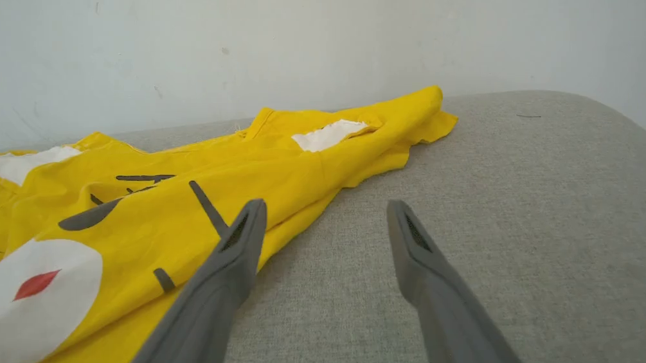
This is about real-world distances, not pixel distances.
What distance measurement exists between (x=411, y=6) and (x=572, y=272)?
0.368 meters

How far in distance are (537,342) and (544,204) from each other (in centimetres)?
10.6

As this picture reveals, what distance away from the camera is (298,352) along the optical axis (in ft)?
0.494

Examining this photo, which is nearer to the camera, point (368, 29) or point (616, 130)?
point (616, 130)

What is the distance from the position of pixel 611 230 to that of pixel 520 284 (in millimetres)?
78

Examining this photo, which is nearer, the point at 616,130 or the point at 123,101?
the point at 616,130

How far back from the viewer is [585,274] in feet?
0.538

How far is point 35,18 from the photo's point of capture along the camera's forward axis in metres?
0.437

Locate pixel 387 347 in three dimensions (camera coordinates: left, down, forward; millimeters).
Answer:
(-31, 80, 148)

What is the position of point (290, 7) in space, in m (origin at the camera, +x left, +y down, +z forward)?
(0.042, -0.225, 0.418)

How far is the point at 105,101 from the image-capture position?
511 mm

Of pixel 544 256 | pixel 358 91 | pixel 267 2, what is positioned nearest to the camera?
pixel 544 256

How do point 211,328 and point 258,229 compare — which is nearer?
point 211,328

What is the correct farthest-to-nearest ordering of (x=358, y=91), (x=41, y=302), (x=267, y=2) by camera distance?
(x=358, y=91)
(x=267, y=2)
(x=41, y=302)

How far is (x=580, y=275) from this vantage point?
0.164 meters

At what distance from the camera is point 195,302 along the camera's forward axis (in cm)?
7.6

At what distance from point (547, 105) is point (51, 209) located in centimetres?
44.8

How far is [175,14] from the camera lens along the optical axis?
0.429 meters

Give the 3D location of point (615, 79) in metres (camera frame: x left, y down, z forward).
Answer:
(-0.429, -0.151, 0.447)

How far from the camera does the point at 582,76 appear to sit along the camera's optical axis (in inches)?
17.63

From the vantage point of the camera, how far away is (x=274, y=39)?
17.42 inches

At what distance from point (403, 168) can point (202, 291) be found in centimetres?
21.3

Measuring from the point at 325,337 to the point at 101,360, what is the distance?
0.100 meters
